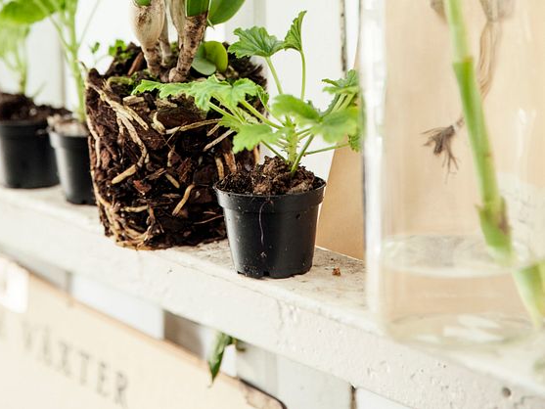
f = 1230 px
(1) Which one is less deep in the scene, the dark soil clump near 158,159 or the point at 507,73?
a) the dark soil clump near 158,159
b) the point at 507,73
Solution: b
(2) distance camera the potted plant near 288,135
a) 77 centimeters
b) 39 centimeters
Solution: a
(3) How far is the dark soil clump near 158,159 away from the small black pot near 272,232?
a) 5 centimeters
b) 11 centimeters
Solution: b
(4) Measure the straight-line distance from the potted plant near 288,135 to the point at 298,262.
a) 6 centimeters
b) 13 centimeters
c) 4 centimeters
d) 9 centimeters
Solution: d
(5) camera to the small black pot near 272,232 distance pls
a) 78 centimeters
b) 159 centimeters
Solution: a
